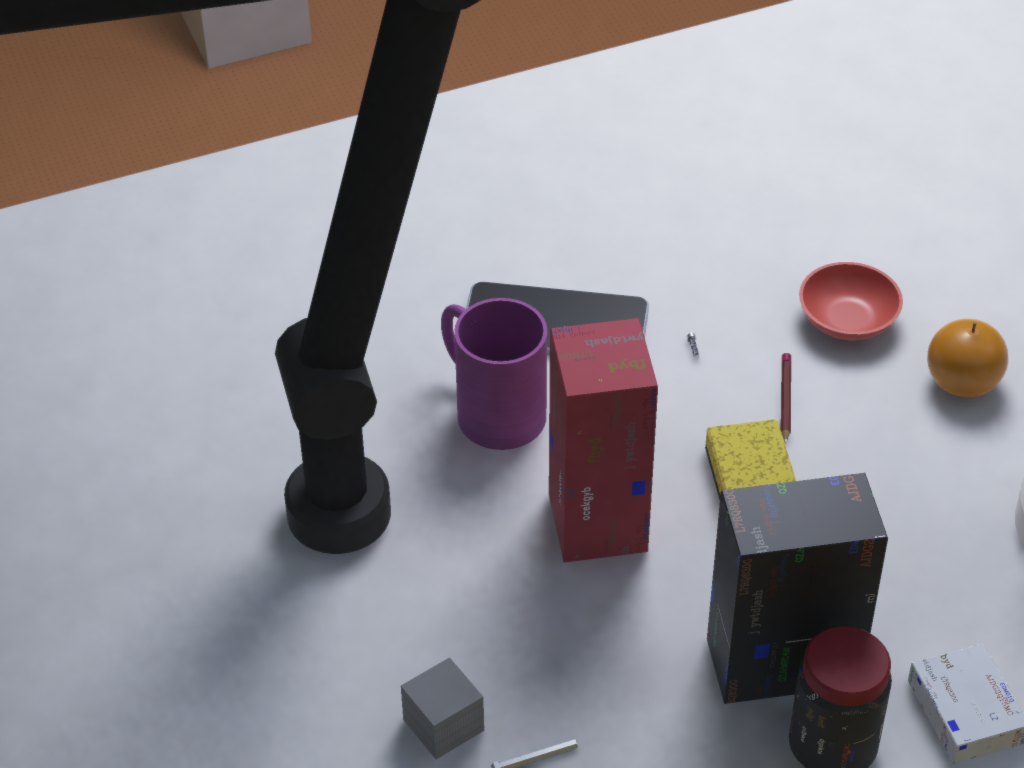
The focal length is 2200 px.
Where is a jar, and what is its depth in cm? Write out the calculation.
Location: (840, 699)
Edges: (795, 692), (886, 705)
Size in the image = √((886 − 795)² + (705 − 692)²) = 92 px
True size ≈ 6.2 cm
Depth = focal length × true size / size in the image = 2200 × 6.2 / 92 = 148.3 cm
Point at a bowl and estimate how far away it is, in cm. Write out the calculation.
Location: (850, 300)
Edges: (800, 301), (902, 301)
Size in the image = 902 − 800 = 102 px
True size ≈ 8.6 cm
Depth = focal length × true size / size in the image = 2200 × 8.6 / 102 = 185.5 cm
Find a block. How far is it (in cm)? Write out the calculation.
Location: (442, 708)
Edges: (422, 673), (463, 742)
Size in the image = √((463 − 422)² + (742 − 673)²) = 80 px
True size ≈ 5.8 cm
Depth = focal length × true size / size in the image = 2200 × 5.8 / 80 = 159.5 cm
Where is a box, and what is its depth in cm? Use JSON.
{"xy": [789, 577], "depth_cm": 150.5}
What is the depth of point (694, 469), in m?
1.761
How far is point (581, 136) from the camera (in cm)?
204.2
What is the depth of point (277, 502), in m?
1.741
